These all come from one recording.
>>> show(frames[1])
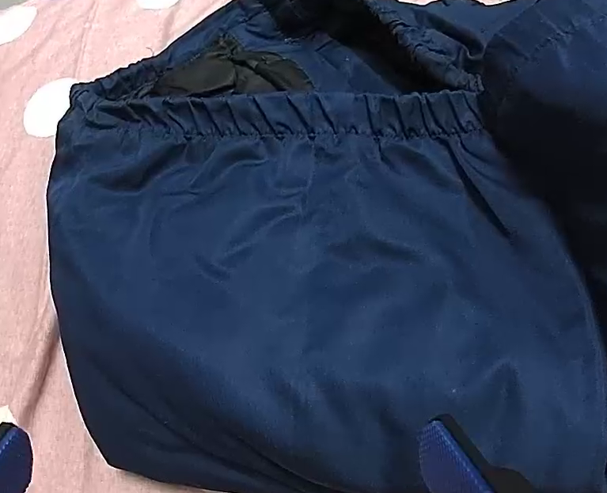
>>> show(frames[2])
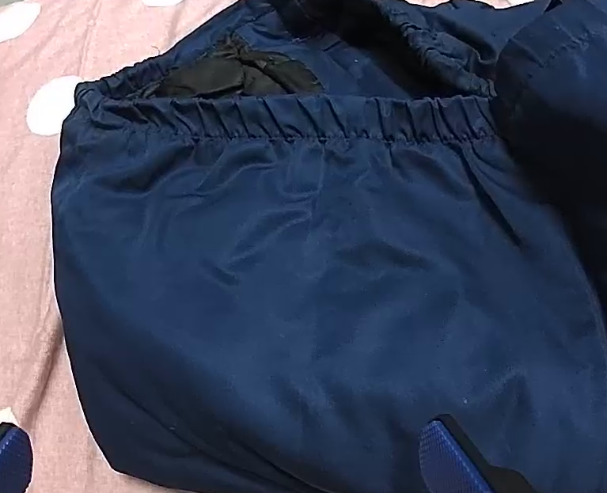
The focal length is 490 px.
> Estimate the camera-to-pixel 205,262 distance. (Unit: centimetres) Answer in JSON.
{"value_cm": 24.3}
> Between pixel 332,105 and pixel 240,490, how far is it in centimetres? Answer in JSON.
{"value_cm": 22.3}
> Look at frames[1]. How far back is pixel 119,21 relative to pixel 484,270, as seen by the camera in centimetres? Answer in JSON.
{"value_cm": 24.7}
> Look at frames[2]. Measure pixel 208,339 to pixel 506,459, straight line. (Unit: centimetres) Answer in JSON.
{"value_cm": 14.4}
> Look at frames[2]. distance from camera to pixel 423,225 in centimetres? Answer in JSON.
{"value_cm": 23.5}
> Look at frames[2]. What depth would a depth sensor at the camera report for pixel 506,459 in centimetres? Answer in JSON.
{"value_cm": 17.2}
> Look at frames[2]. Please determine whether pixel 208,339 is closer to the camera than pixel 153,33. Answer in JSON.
{"value": true}
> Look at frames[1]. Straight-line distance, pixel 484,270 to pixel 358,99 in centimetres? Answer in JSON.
{"value_cm": 11.8}
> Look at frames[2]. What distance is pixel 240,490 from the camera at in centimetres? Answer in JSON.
{"value_cm": 25.1}
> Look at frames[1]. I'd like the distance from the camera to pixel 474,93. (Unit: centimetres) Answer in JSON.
{"value_cm": 26.0}
